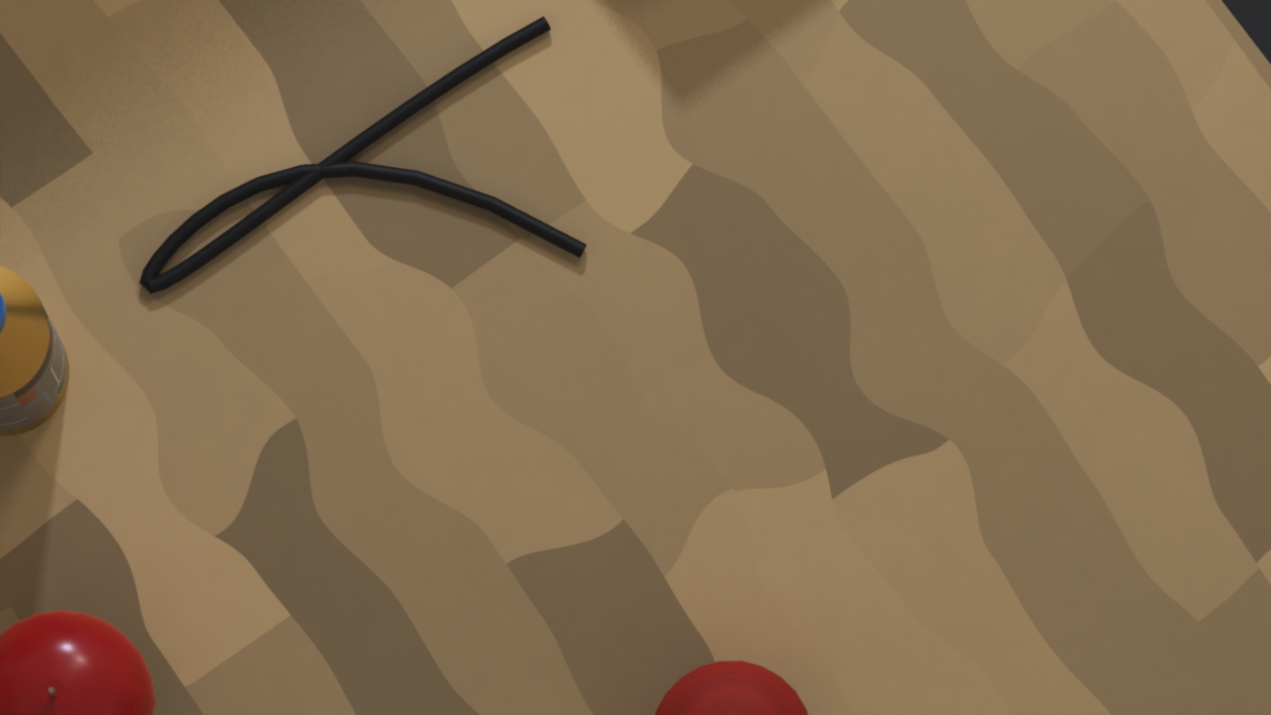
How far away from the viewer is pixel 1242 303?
2434 mm

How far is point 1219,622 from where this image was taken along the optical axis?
2408mm

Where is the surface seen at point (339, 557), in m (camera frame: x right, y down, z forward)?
(-0.130, 0.088, 2.411)

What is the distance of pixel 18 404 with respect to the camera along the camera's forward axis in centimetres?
236.0

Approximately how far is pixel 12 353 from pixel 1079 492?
47.3cm

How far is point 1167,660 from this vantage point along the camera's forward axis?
2405 millimetres

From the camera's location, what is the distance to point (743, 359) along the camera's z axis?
2.429 m

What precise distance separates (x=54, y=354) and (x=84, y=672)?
0.459 feet

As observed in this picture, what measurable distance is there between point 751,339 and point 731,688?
173mm

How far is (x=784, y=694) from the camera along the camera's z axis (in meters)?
2.349

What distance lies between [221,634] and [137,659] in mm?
61

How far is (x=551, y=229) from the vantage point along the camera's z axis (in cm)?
243.3

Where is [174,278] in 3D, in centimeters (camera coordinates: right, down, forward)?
(-20.3, -3.5, 242.8)

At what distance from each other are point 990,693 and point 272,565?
0.318 meters

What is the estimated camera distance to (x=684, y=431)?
2.422 meters

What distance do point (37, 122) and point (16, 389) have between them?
16.4 centimetres

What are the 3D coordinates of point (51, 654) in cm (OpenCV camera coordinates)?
(-24.7, 12.6, 233.1)

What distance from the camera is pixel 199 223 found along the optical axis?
95.77 inches
